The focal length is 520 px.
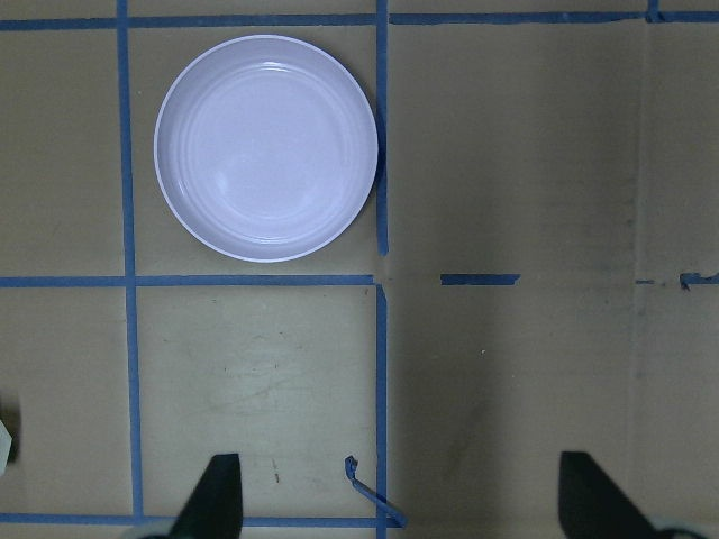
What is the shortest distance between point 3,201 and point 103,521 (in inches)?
12.99

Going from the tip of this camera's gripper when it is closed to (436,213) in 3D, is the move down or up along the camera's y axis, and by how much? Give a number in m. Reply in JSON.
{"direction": "up", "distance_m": 0.110}

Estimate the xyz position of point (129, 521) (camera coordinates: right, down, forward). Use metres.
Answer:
(-0.235, 0.253, 0.518)

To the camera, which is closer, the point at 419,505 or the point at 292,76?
the point at 292,76

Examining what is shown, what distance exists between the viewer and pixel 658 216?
0.485 meters

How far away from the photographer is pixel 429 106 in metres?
0.481

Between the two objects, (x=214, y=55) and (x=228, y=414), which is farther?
(x=228, y=414)

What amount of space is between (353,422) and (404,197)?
0.733 feet

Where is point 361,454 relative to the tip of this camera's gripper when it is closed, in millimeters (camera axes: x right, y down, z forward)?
(-15, 123, 347)

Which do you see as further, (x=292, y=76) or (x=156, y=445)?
(x=156, y=445)

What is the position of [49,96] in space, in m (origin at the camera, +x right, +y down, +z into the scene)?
(-0.297, -0.163, 0.488)

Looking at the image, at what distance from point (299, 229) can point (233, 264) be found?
0.238 feet

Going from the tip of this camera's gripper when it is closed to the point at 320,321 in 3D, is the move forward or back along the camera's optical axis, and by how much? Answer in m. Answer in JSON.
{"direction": "forward", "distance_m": 0.338}

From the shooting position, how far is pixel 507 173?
48.5 cm

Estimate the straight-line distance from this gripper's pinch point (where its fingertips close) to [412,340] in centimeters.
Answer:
33.9

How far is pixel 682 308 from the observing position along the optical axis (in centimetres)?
49.1

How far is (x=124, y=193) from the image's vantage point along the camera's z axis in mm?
494

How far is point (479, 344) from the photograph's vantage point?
19.57 inches

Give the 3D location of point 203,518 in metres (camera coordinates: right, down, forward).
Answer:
(-0.035, 0.054, 0.113)

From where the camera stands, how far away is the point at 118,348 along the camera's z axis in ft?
1.654

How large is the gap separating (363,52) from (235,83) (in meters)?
0.121

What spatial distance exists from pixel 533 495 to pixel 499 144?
1.119ft

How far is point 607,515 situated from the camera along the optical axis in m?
0.118

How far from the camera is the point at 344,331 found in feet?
1.636

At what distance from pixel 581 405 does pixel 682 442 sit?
0.346 ft
